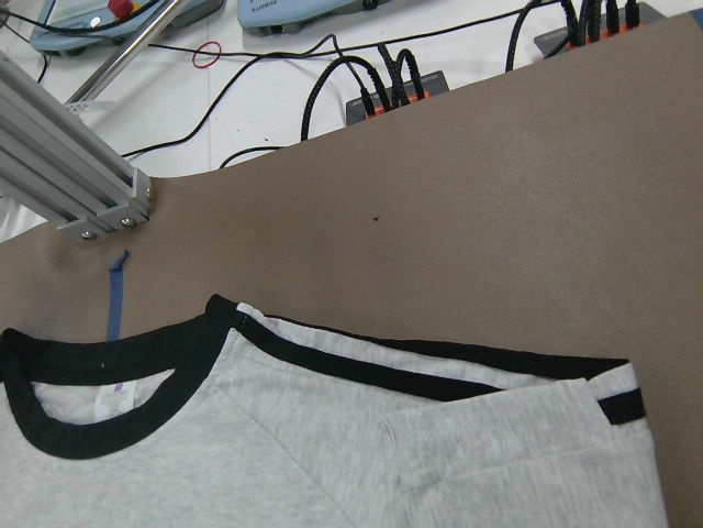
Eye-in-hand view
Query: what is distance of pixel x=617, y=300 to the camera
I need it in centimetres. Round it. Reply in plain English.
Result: Measured from the camera, pixel x=617, y=300 is 25 cm away.
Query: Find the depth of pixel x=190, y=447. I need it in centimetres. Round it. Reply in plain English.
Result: Relative to the camera, pixel x=190, y=447 sits at a depth of 28 cm.
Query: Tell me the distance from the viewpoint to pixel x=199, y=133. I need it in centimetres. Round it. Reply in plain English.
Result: Pixel x=199, y=133 has a depth from the camera of 55 cm.
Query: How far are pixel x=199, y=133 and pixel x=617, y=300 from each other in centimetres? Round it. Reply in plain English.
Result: The distance of pixel x=199, y=133 from pixel x=617, y=300 is about 46 cm.
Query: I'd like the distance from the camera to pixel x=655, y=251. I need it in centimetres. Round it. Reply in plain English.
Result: The distance from the camera to pixel x=655, y=251 is 25 cm.
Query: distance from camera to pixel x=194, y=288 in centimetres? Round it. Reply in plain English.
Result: Along the camera's viewing axis, pixel x=194, y=288 is 33 cm out.
